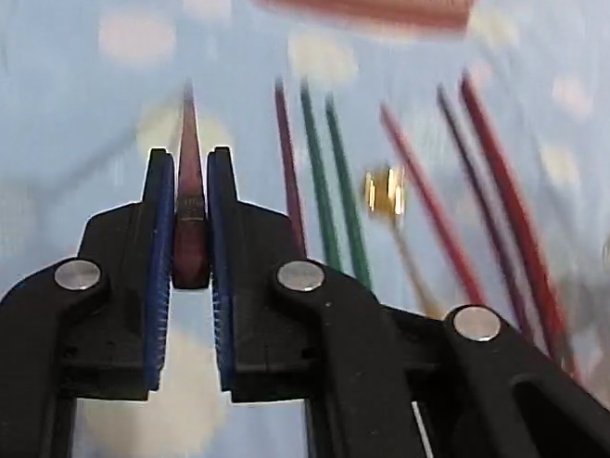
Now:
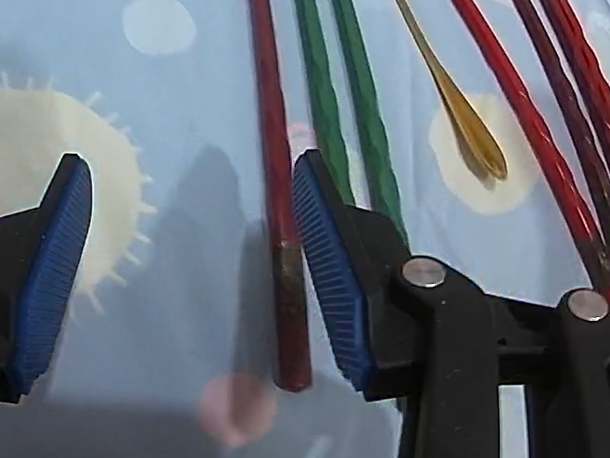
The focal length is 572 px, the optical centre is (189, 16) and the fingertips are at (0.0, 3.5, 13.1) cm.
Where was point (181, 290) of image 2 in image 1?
[248, 447]
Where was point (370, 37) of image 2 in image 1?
[376, 275]
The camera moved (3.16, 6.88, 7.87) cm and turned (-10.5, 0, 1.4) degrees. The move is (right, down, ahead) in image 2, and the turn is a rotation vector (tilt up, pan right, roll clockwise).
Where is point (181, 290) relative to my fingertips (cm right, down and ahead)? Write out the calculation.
Same point in image 1: (248, 447)
Lens distortion: too large to triangulate
Depth ≈ 13.2 cm
Right of the camera ≈ -0.2 cm
Down from the camera ≈ 6.9 cm
From the fingertips = (right, down, depth) - fingertips = (-0.2, 6.9, 13.2) - (0.0, 3.5, 13.1) = (-0.2, 3.4, 0.1) cm
Between the fingers? no
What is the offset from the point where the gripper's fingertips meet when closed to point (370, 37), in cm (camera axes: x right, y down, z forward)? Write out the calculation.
Same point in image 1: (376, 275)
Lens distortion: too large to triangulate
Depth ≈ 19.6 cm
Right of the camera ≈ 6.4 cm
Down from the camera ≈ 0.8 cm
From the fingertips = (right, down, depth) - fingertips = (6.4, 0.8, 19.6) - (0.0, 3.5, 13.1) = (6.4, -2.7, 6.5) cm
Between the fingers? no
